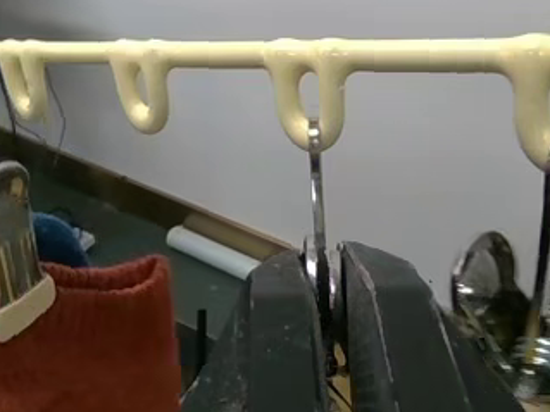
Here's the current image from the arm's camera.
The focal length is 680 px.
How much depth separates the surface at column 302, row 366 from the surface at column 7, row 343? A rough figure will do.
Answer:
12 cm
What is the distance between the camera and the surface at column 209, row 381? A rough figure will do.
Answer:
7 cm
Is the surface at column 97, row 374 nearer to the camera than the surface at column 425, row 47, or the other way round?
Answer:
the surface at column 425, row 47
